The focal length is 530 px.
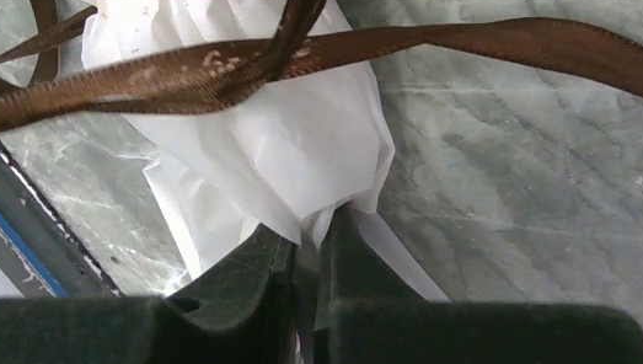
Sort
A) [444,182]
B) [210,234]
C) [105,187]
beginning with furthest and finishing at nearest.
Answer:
[105,187] → [210,234] → [444,182]

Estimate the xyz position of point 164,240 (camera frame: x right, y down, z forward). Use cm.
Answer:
(-6.4, 2.3, 22.1)

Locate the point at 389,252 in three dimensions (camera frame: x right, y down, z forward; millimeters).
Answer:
(18, 18, 140)

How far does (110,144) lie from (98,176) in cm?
2.5

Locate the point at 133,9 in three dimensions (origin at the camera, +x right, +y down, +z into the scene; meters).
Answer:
(-0.030, -0.028, 0.084)

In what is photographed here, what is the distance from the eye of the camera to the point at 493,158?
118 millimetres

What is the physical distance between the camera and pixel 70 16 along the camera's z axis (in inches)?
6.36

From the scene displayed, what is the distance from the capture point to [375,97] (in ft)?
0.390

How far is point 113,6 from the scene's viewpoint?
8.6 cm

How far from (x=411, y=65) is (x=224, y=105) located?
0.159ft

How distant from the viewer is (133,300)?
1.36 inches

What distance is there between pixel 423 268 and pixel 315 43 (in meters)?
0.080

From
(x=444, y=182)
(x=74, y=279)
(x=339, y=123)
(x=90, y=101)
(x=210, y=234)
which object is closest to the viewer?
(x=90, y=101)

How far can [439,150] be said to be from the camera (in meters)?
0.124

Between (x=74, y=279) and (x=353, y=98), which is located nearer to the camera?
(x=353, y=98)

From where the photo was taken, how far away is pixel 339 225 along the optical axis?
115mm

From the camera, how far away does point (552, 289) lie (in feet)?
0.426

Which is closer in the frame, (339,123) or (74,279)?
(339,123)

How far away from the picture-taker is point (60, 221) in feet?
0.874

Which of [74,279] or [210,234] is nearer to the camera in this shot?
[210,234]

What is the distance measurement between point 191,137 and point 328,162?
1.10 inches

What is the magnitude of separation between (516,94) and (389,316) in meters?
0.085

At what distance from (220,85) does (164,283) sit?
0.180 metres
